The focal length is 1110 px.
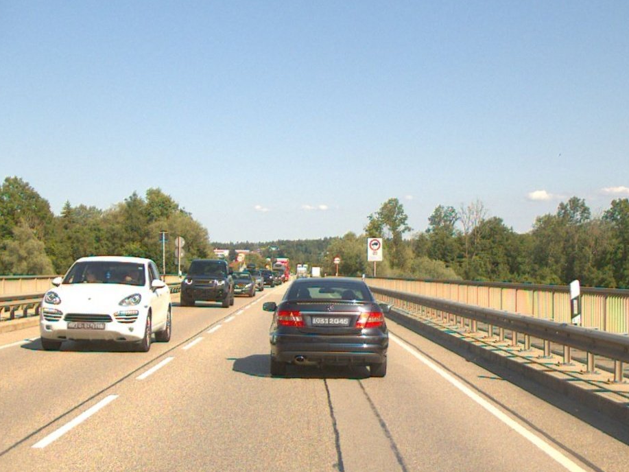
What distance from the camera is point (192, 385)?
1405cm

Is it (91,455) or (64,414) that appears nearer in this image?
(91,455)

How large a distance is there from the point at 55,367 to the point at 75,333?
3.78 meters

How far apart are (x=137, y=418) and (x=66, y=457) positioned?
7.62 feet

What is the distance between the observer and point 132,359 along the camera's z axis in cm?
1785

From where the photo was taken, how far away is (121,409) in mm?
11592

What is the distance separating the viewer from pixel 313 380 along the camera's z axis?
14903mm

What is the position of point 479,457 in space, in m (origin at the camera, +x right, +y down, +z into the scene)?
(1.33, 1.71, 8.89)

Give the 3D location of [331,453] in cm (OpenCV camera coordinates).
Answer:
(14, 171, 907)

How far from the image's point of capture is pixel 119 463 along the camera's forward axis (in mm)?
8452

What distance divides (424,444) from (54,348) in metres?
11.8

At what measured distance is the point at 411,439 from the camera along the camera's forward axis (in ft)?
32.4

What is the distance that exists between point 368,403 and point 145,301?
861 cm

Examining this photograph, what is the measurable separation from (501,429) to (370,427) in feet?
4.07

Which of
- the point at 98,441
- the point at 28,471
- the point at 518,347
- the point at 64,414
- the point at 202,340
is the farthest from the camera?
the point at 202,340

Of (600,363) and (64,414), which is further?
(600,363)

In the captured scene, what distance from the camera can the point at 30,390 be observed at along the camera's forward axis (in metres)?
13.3

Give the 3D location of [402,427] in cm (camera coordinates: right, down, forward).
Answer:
(84, 174, 1051)

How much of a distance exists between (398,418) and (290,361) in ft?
13.6

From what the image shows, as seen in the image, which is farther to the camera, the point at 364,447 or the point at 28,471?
the point at 364,447

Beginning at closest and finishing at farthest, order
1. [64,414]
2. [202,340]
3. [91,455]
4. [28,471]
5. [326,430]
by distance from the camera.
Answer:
[28,471] < [91,455] < [326,430] < [64,414] < [202,340]

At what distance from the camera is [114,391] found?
13292 millimetres

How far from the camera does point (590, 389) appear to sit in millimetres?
12924
